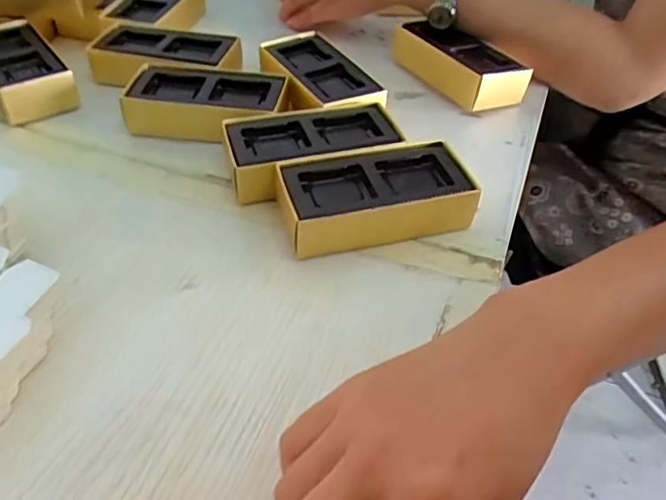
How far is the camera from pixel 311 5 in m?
0.554

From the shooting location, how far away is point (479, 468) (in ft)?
0.602

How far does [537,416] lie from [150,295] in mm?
215

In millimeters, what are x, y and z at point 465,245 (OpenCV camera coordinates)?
(82, -3, 363)

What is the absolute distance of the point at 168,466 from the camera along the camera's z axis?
254 mm

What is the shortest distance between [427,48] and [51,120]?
1.009 ft

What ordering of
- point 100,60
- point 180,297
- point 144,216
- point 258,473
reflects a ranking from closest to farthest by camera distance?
1. point 258,473
2. point 180,297
3. point 144,216
4. point 100,60

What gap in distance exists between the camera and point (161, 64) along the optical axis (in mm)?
453

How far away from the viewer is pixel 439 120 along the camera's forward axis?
0.470 meters

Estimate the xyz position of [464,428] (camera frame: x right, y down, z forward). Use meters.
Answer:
(0.044, 0.059, 0.194)

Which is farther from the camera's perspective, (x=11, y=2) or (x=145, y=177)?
(x=11, y=2)

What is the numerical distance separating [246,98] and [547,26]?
0.254 metres

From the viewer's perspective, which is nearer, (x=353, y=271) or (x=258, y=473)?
(x=258, y=473)

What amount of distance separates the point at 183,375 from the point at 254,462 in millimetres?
59

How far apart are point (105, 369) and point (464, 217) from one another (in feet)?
0.739

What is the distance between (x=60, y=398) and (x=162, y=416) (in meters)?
0.050

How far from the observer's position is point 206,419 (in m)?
0.273

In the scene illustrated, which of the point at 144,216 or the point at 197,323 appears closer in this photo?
the point at 197,323

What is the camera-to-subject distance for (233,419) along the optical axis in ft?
0.899

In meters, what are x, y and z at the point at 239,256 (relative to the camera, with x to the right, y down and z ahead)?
(-0.058, 0.004, 0.356)

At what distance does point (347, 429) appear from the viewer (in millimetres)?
200

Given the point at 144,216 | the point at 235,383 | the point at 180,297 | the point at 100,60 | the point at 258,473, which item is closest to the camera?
the point at 258,473

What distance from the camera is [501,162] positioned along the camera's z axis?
0.435 m
